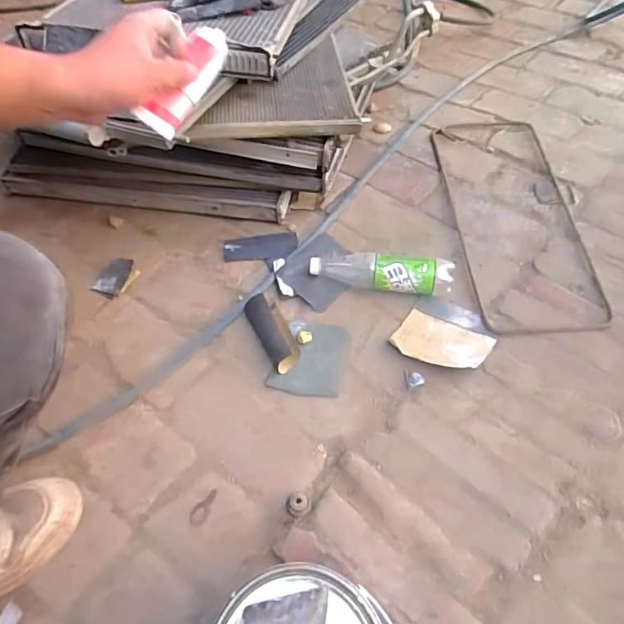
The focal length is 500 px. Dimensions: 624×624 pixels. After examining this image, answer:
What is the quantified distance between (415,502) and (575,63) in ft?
3.884

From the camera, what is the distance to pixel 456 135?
108.4cm

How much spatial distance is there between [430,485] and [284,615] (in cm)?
27.1

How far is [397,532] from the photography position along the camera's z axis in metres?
0.618

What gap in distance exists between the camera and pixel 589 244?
87.7cm

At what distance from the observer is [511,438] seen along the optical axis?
0.676 meters

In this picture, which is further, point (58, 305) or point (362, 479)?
point (362, 479)

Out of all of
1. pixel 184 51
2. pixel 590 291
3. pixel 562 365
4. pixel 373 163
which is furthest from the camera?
pixel 373 163

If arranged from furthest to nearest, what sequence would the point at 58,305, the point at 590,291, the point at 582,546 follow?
1. the point at 590,291
2. the point at 582,546
3. the point at 58,305

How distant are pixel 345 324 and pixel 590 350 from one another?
372 millimetres

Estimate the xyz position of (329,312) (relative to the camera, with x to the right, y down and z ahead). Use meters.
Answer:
(0.029, 0.000, 0.832)

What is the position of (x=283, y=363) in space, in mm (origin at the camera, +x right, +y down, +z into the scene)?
(-43, 76, 749)

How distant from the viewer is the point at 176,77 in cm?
47.3

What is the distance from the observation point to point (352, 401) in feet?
2.404

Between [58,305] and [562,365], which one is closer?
[58,305]

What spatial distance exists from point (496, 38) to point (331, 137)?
2.923 feet

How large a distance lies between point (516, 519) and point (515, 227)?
1.735 ft

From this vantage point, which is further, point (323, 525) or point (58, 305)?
point (323, 525)

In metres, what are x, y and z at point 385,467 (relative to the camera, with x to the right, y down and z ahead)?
(0.098, 0.206, 0.666)

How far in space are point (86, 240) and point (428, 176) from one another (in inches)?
27.66

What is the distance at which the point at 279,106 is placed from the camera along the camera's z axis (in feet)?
2.635

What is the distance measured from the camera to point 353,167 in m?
1.056

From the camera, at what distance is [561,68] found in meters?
1.227
